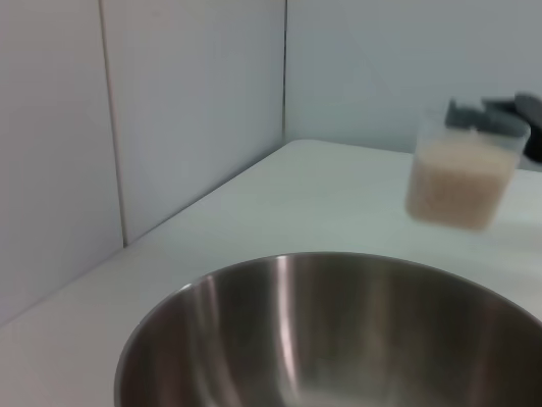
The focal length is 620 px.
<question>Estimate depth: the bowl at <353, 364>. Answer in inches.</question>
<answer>15.9</answer>
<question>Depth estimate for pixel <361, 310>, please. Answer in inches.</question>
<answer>16.0</answer>
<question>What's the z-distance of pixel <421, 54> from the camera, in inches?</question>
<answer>32.5</answer>
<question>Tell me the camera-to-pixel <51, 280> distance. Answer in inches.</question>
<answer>20.3</answer>
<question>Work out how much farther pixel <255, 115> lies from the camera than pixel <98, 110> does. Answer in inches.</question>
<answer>11.5</answer>
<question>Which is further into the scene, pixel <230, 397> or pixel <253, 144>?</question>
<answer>pixel <253, 144></answer>
